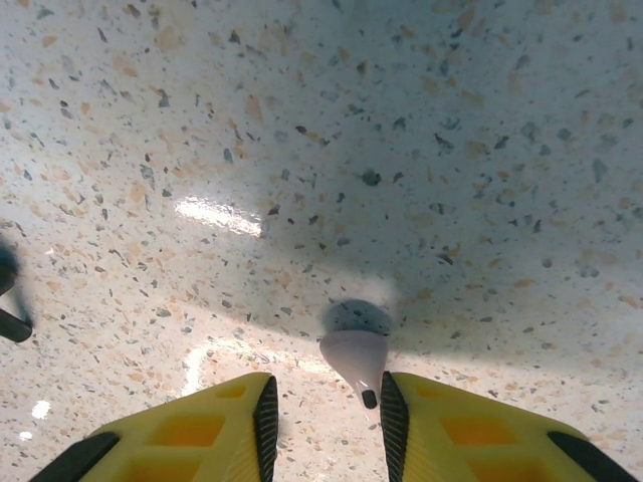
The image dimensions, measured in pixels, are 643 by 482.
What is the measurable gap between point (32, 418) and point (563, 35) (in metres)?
0.202

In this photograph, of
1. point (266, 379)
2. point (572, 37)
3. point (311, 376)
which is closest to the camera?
point (572, 37)

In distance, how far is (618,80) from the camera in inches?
2.56

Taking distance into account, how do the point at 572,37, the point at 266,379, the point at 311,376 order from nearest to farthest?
the point at 572,37 < the point at 266,379 < the point at 311,376

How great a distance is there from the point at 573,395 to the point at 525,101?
75 mm

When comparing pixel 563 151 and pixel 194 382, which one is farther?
pixel 194 382

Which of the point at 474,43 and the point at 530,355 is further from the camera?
the point at 530,355

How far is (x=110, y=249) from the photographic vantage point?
10.3 centimetres

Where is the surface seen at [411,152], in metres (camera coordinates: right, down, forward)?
(0.017, -0.018, 0.077)

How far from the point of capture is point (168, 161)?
8.7 centimetres

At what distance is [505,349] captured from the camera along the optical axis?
0.095m

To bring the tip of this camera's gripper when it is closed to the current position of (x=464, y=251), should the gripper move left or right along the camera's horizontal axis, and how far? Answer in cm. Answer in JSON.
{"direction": "right", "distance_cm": 2.9}

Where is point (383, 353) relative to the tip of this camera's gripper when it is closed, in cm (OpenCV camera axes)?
(1.4, -0.7, 0.6)

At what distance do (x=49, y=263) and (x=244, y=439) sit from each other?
0.083 metres

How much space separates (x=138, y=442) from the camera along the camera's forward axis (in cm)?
6.0

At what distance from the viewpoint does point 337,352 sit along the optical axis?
98 mm

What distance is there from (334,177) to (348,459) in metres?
0.096

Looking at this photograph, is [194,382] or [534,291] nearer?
[534,291]

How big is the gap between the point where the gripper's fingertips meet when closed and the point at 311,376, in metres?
0.019

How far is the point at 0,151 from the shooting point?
94mm

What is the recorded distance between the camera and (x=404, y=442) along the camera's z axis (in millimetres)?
70

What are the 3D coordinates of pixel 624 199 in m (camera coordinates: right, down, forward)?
(0.057, -0.009, 0.074)

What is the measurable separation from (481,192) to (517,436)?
0.044 m

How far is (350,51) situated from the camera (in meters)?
0.070

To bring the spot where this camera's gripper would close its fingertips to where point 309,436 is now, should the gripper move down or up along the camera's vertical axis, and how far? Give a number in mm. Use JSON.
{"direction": "down", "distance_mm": 27}

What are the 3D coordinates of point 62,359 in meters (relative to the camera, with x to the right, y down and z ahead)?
(-0.086, 0.038, 0.129)
